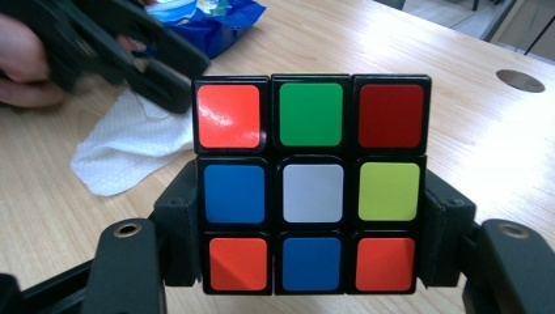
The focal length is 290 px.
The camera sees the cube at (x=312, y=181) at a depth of 73 mm.
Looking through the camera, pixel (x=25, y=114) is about 216 mm away.
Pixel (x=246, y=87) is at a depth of 71 mm.
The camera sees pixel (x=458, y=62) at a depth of 346 mm.
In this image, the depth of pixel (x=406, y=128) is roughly 72 mm.
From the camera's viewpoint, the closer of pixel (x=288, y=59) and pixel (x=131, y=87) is pixel (x=131, y=87).
